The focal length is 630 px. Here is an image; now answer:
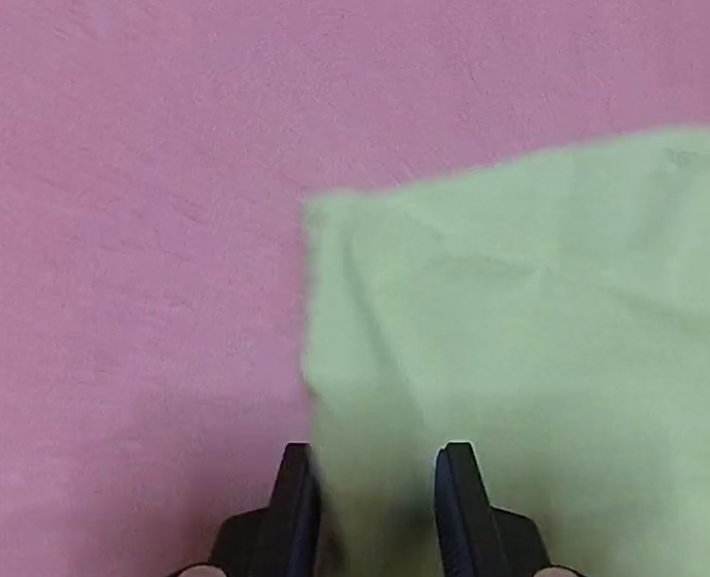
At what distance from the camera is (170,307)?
5.15 inches

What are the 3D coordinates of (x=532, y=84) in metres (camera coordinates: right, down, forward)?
(0.047, -0.054, 0.155)

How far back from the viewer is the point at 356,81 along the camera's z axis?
0.157 m

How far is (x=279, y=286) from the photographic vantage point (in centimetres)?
13.2

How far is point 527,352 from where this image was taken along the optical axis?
0.404 ft

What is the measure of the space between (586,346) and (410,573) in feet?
0.189

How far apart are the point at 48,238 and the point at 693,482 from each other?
0.507 ft

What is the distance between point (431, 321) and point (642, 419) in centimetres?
4.8

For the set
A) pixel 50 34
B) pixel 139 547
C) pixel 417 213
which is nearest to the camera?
pixel 139 547

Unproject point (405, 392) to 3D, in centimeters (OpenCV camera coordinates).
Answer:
(1.0, 2.0, 12.1)

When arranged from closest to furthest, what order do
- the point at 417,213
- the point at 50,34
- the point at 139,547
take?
the point at 139,547 < the point at 417,213 < the point at 50,34

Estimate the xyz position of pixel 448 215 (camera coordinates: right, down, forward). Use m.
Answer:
(0.021, -0.016, 0.136)

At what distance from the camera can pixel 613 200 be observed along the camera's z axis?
13.5 centimetres

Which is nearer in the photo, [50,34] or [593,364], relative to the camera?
[593,364]

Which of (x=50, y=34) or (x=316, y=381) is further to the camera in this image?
(x=50, y=34)

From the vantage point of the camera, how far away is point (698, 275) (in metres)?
0.127

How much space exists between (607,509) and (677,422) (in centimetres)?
2.4

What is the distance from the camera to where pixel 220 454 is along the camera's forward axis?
117mm

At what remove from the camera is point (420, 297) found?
12.9cm

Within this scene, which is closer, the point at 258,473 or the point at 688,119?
the point at 258,473

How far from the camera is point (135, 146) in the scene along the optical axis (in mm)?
152

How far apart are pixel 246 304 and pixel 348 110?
0.057 meters
